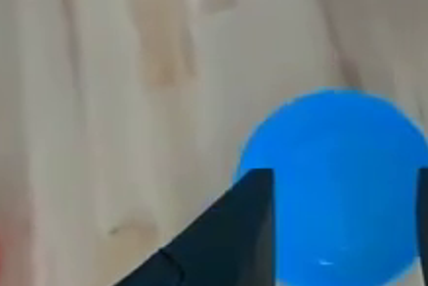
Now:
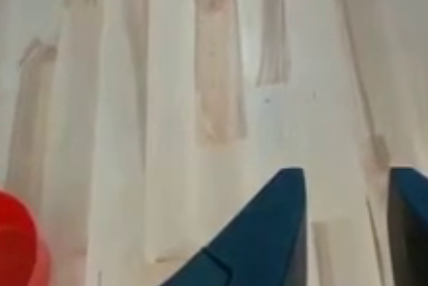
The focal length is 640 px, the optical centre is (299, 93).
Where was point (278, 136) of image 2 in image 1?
[233, 70]
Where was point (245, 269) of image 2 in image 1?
on the gripper
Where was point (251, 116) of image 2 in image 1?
[199, 52]
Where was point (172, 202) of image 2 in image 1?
[121, 162]
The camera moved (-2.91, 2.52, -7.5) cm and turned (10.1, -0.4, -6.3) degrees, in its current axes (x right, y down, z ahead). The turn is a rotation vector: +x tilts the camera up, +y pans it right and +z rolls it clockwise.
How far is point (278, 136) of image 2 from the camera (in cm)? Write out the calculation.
In image 1: (233, 70)
Lens distortion: small
Without the rotation = (233, 70) rotated by (-10.1, 0.4, 6.3) degrees = (234, 176)
Shift in x = 234 − 278 = -44 px
Pixels from centre = 234 − 299 = -65 px
Depth = (focal length × move right − pixels from centre × move ahead) ÷ shift = (640 × (-2.91) − (-65) × (-7.5)) ÷ (-44) = (-1862.4 − 487.5) ÷ (-44) = -2349.9 ÷ (-44) = 53.4 cm
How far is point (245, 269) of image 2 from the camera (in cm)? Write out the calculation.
In image 1: it moves with the camera, so can't triangulate
Depth ≈ 7.0 cm
